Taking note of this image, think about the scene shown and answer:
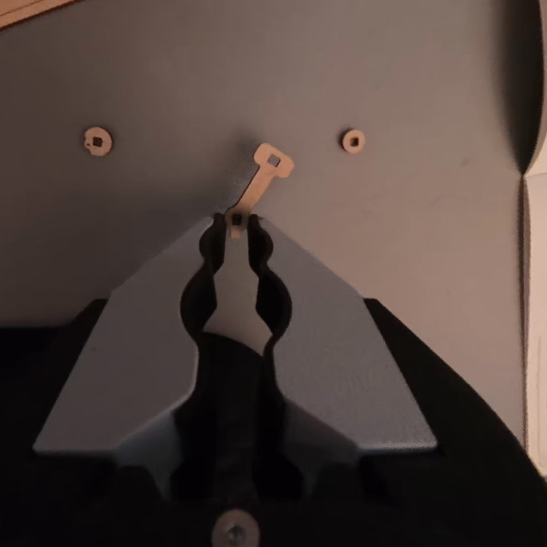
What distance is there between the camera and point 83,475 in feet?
0.20

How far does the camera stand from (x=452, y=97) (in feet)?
0.52

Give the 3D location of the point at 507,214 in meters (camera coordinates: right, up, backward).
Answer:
(0.096, 0.025, -0.176)

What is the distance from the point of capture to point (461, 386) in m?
0.08

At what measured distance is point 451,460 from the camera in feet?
0.22

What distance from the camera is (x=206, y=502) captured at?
18.8cm

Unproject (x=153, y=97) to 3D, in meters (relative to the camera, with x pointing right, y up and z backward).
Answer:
(-0.046, 0.067, -0.147)

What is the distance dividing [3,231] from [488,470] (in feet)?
0.58

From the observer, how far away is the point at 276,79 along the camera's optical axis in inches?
5.90

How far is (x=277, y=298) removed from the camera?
10.0 cm

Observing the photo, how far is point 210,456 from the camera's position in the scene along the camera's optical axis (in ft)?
0.59

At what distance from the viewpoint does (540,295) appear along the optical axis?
187 millimetres

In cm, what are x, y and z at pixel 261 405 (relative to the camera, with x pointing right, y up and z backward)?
(-0.7, -5.5, -17.6)
